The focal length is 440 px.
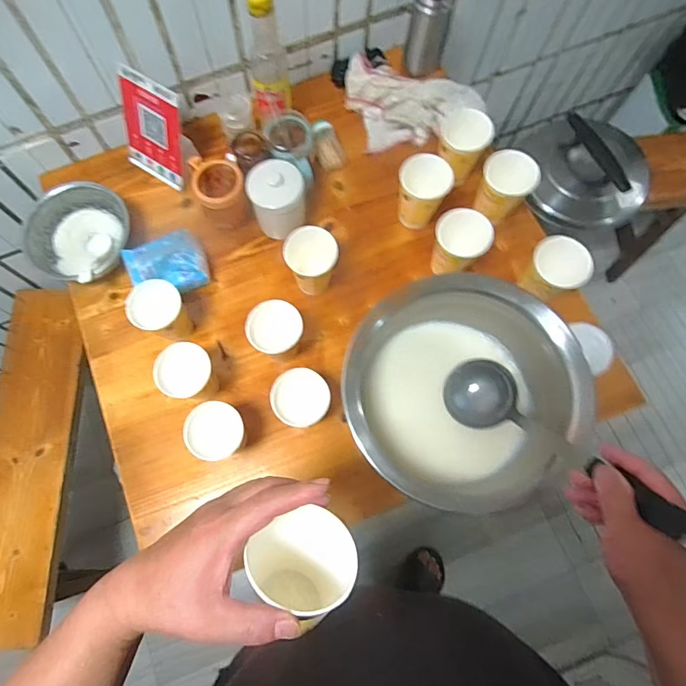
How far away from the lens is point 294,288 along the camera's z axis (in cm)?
75.3

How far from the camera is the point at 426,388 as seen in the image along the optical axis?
69.7 centimetres

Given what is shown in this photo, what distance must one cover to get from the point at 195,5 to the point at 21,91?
0.31 m

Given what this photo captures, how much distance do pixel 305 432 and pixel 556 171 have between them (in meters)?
0.96

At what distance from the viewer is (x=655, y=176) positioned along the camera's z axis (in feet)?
3.98

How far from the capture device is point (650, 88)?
52.73 inches

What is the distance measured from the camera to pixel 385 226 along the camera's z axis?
2.592ft

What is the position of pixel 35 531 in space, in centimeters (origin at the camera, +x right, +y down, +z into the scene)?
(-66.0, 40.5, 86.9)

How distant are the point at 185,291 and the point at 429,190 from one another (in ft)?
1.38

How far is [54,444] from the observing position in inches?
36.41

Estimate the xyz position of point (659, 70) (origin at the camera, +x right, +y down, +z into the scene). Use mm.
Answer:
(853, -740, 1322)

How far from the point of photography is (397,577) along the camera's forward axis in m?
1.22

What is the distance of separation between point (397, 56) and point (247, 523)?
91.6cm

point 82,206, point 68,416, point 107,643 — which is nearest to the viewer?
point 107,643

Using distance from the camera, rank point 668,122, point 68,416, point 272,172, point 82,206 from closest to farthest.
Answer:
1. point 272,172
2. point 82,206
3. point 68,416
4. point 668,122

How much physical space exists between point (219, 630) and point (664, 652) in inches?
13.12

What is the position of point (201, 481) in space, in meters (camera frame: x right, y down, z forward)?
(-0.219, 0.215, 0.651)

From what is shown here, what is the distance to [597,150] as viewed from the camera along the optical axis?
3.626 feet

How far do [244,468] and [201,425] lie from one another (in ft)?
0.40

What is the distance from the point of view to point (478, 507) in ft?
1.71

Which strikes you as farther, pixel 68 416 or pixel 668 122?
pixel 668 122

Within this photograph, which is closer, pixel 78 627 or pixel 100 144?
pixel 78 627

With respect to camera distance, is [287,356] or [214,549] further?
[287,356]
